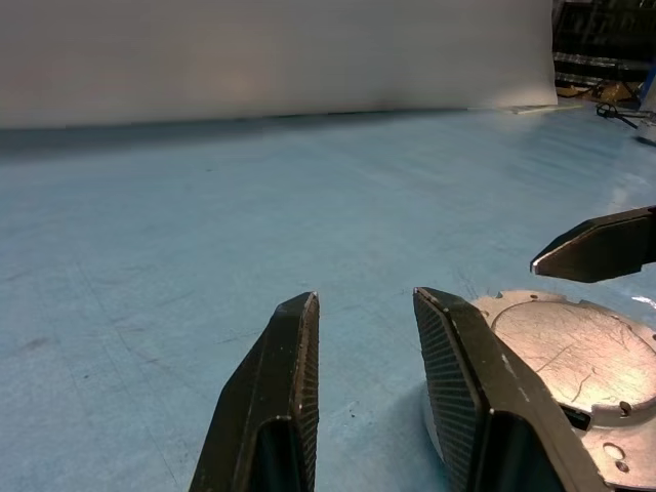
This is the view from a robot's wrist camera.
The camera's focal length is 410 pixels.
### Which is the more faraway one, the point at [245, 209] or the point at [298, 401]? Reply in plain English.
The point at [245, 209] sits farther back.

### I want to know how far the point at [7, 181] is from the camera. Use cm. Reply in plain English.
I'd estimate 30.1cm.

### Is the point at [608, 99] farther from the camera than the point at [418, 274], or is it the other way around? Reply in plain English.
My answer is the point at [608, 99].

